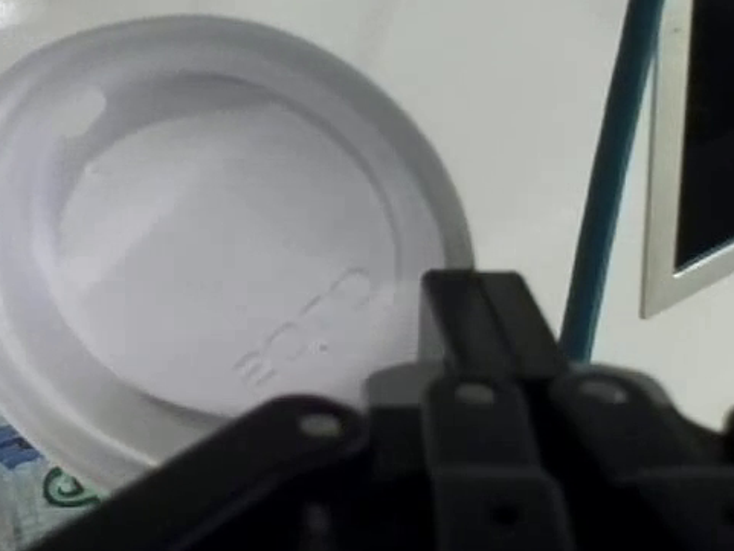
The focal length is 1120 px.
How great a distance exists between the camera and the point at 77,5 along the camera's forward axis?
0.994 feet

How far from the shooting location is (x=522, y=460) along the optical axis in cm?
11.4

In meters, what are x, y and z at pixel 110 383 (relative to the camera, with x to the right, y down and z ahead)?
(-0.044, 0.018, 0.189)

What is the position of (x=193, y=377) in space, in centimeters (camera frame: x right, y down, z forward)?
(-3.0, 1.7, 19.2)

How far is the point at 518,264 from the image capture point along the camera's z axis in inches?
18.01

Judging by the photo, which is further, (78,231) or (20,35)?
(20,35)

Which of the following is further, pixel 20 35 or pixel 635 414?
pixel 20 35

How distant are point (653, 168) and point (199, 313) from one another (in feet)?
1.065

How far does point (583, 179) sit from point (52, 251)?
30.4 centimetres

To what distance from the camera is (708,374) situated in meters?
0.575

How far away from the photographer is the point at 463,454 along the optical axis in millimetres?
115

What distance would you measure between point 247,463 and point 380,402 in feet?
0.105

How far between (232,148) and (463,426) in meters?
0.086

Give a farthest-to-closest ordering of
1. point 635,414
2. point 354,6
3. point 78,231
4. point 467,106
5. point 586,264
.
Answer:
point 467,106, point 354,6, point 586,264, point 78,231, point 635,414

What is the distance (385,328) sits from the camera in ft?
0.632

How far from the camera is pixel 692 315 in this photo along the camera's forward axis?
54.4 cm

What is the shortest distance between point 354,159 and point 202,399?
0.160 feet

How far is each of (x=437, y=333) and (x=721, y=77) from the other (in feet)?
1.202

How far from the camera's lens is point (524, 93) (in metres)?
0.416

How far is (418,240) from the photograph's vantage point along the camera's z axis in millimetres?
191

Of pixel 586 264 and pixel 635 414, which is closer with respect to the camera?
pixel 635 414

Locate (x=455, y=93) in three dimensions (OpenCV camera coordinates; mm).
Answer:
(31, -65, 398)

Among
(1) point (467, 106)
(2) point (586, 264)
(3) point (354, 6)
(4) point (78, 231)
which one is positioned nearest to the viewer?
(4) point (78, 231)
